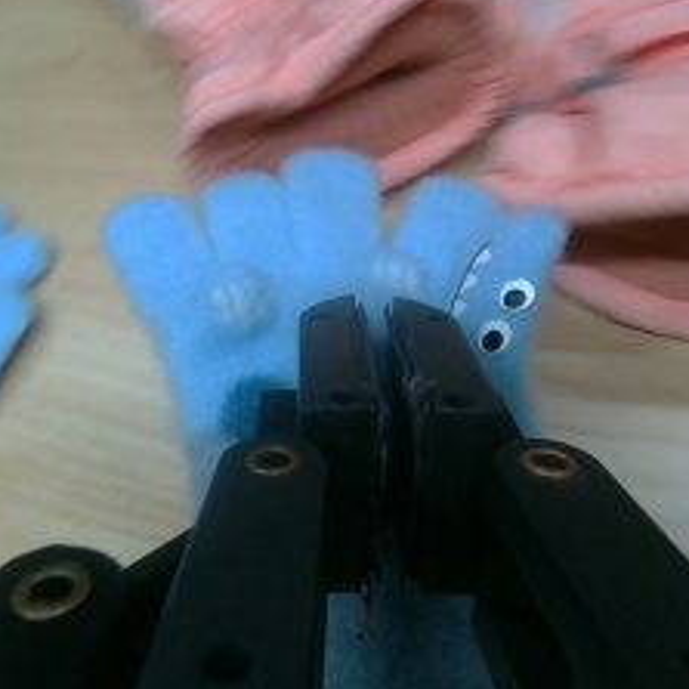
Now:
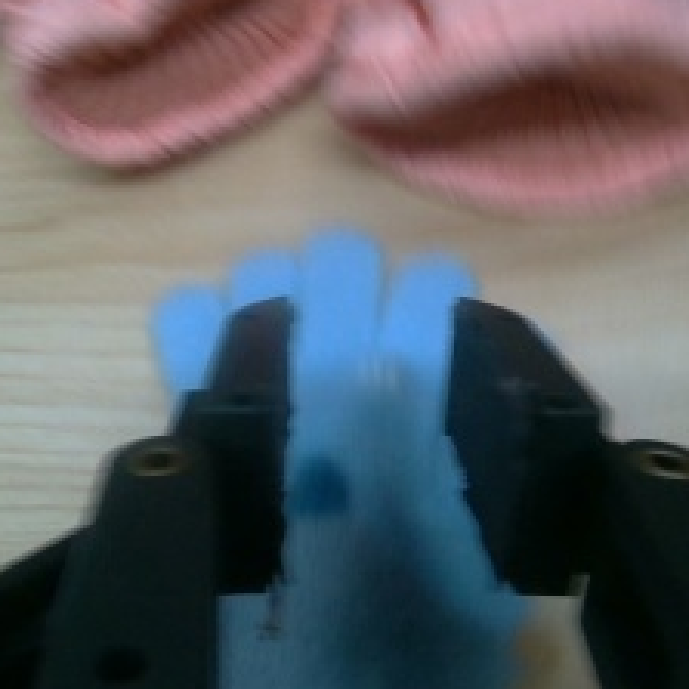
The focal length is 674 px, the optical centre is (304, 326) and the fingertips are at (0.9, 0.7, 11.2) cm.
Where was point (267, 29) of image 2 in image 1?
[429, 97]
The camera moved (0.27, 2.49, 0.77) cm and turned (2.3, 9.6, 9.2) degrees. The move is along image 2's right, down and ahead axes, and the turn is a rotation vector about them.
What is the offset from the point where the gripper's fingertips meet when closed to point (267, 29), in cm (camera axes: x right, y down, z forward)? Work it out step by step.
In image 1: (429, 97)
Lens distortion: small
Without the rotation = (429, 97) rotated by (-2.3, -9.6, -9.2) degrees = (279, 122)
Disparity in y = 122 - 29 = 93 px
Pixels from centre = 122 - 326 = -204 px
Depth = (focal length * move down - pixels from centre * move ahead) / disparity = (674 * 2.49 - (-204) * 0.77) / 93 = (1678.26 - (-157.08)) / 93 = 1835.34 / 93 = 19.7 cm
Right of the camera = (x - centre x) * depth / focal length = (267 - 304) * 19.7 / 674 = -1.1 cm
Down from the camera = (y - centre y) * depth / focal length = (29 - 326) * 19.7 / 674 = -8.7 cm
From the fingertips = (right, down, depth) - fingertips = (-1.1, -8.7, 19.7) - (0.9, 0.7, 11.2) = (-2.0, -9.4, 8.5) cm
Would the fingertips close on that exact spot? no
